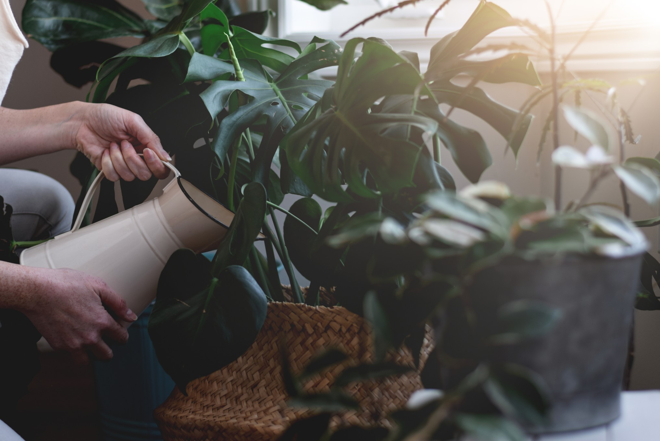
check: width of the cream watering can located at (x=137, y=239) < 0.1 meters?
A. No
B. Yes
A
